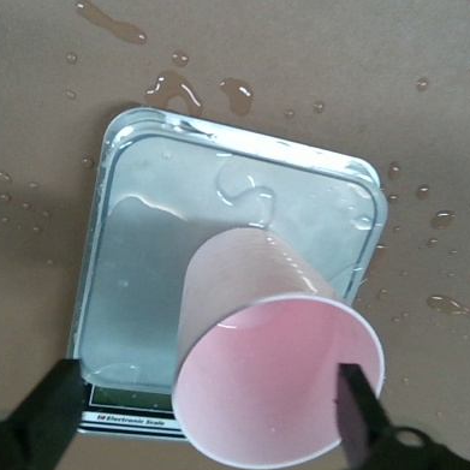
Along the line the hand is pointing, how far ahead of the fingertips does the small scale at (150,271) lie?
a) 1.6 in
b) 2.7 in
b
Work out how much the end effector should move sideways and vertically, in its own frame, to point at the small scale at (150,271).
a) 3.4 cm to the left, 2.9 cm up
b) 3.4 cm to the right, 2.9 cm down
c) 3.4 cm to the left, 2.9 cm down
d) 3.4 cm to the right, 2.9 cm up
a
